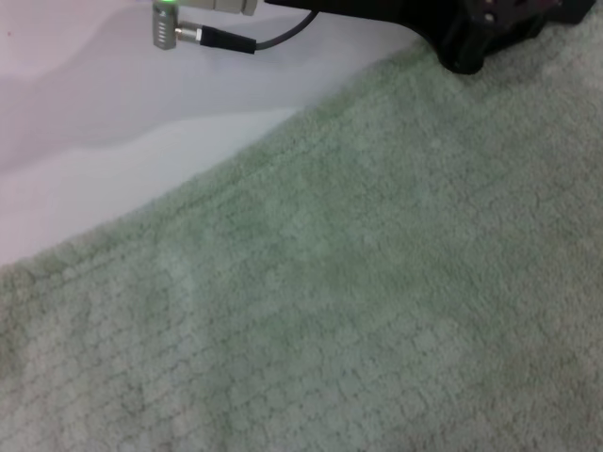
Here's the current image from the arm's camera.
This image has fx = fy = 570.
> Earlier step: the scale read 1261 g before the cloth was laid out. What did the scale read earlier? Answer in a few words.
1261 g
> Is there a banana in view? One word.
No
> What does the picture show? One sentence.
A fuzzy pale green cloth lies on a white surface, with part of a black gripper and a cable connector at the top.
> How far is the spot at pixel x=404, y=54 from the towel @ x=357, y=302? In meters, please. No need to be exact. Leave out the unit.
0.12
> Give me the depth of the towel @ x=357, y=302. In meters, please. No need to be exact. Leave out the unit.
0.23
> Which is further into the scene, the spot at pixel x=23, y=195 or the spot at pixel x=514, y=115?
spot at pixel x=23, y=195
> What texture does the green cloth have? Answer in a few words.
Fuzzy, with a grid-like pattern
